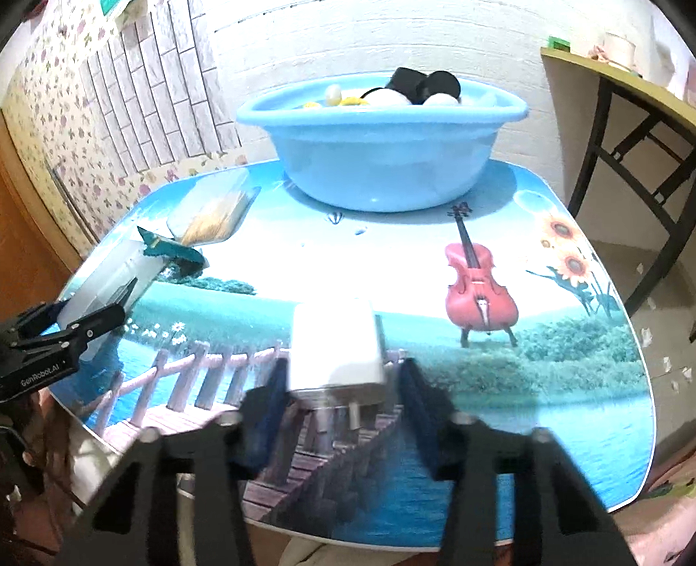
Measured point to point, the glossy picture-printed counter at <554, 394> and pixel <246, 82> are 0.88 meters apart.
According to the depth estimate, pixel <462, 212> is 0.21 meters from the camera.
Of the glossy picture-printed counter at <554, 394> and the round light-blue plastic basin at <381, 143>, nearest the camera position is the glossy picture-printed counter.
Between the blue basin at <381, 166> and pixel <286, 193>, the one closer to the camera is the blue basin at <381, 166>.
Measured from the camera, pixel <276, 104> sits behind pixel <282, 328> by 0.09 meters.
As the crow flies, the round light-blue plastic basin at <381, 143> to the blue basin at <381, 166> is 0.02 meters.
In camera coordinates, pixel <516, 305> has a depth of 0.14 meters.
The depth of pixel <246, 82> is 0.60 meters.
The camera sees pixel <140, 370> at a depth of 0.14 meters.
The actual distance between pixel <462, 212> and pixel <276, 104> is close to 0.22 meters.
